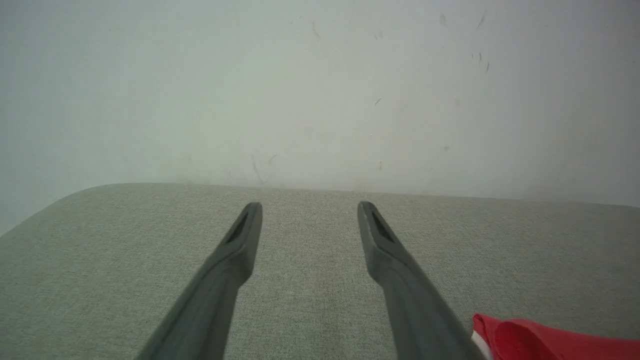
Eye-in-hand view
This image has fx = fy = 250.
Which one is less deep in the scene, the point at (144, 79) or the point at (340, 313)? Answer in a sentence.
Answer: Between the point at (340, 313) and the point at (144, 79), the nearer to the camera turns out to be the point at (340, 313).
dist the point at (463, 281) to the point at (83, 266)? Answer in a sentence.
Answer: The estimated distance from the point at (83, 266) to the point at (463, 281) is 37.2 centimetres.
What depth does the camera see the point at (439, 83) at? Answer in a sentence.
Answer: The camera's distance to the point at (439, 83) comes out to 42.8 centimetres.
Depth to the point at (463, 281), please. Answer in a sentence.
Answer: The z-distance from the camera to the point at (463, 281) is 22.7 centimetres.
Please report the distance between the lens and the point at (471, 252). Answer in a sentence.
Answer: Along the camera's viewing axis, the point at (471, 252) is 26.4 centimetres out.
